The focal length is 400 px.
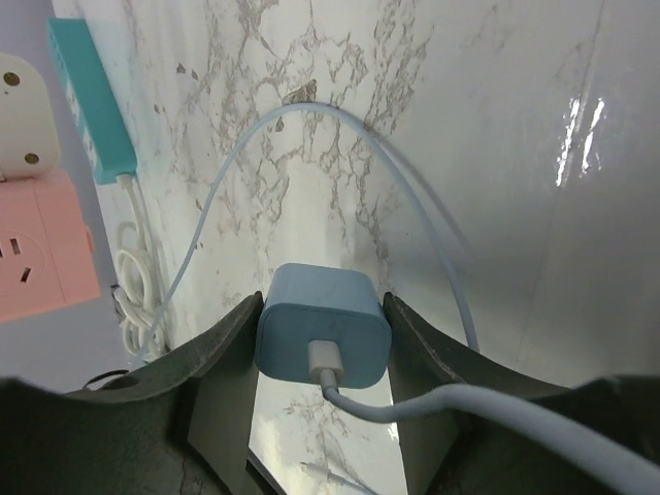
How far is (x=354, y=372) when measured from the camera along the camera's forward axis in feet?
0.415

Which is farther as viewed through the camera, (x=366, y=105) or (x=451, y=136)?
(x=366, y=105)

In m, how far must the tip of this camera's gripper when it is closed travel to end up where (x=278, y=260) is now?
0.085

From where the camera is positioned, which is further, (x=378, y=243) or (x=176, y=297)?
(x=176, y=297)

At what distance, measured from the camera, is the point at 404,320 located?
11.7 centimetres

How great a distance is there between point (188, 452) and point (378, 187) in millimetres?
113

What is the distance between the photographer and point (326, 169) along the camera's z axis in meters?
0.177

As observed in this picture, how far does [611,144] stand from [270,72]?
145mm

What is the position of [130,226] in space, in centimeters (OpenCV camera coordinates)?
(-22.3, -2.5, 45.2)

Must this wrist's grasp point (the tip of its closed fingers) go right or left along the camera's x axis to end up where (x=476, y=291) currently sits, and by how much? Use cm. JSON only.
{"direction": "right", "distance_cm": 5.2}

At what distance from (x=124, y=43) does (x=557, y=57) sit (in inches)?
13.41

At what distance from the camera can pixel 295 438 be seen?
0.278m

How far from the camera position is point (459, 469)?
67 mm

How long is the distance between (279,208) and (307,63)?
75 millimetres

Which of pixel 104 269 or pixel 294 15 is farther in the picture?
pixel 104 269

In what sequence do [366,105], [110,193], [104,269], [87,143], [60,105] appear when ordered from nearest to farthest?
[366,105] < [87,143] < [110,193] < [60,105] < [104,269]

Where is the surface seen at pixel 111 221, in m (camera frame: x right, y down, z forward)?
(-0.288, -0.036, 0.534)

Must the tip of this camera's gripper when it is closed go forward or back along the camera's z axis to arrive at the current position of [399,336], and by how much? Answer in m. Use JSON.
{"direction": "back", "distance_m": 0.031}

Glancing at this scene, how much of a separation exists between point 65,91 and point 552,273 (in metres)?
0.461

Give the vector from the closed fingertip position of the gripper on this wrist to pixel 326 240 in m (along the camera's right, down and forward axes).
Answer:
(0.001, -0.024, 0.042)

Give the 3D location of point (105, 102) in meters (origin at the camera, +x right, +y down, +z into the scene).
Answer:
(-0.211, -0.139, 0.379)

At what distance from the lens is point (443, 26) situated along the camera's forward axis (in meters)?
0.119

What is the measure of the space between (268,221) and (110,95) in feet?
0.885

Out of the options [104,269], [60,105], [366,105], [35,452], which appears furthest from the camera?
[104,269]

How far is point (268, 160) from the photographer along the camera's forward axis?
209mm

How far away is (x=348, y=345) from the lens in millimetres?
124

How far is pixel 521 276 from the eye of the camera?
12.2 centimetres
